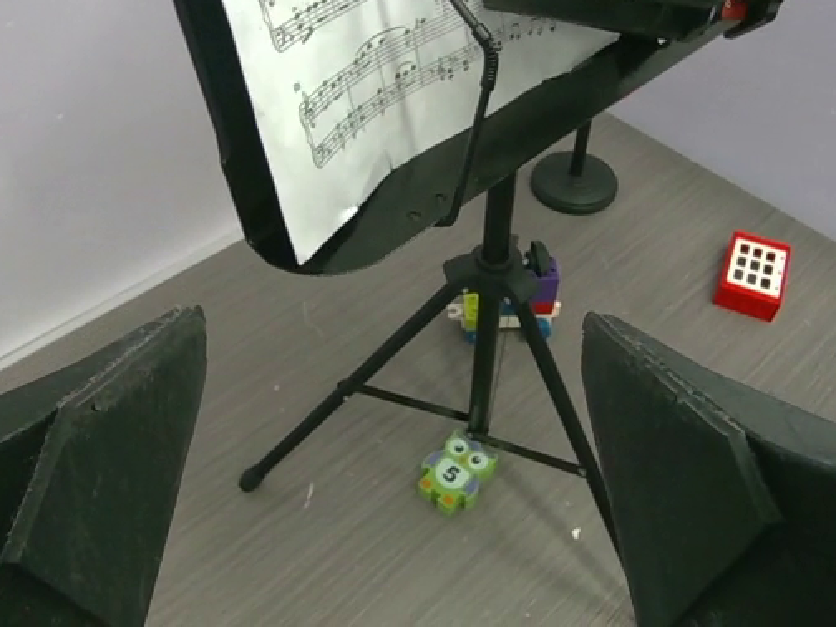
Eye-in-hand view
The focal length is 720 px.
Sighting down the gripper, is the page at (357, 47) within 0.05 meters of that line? yes
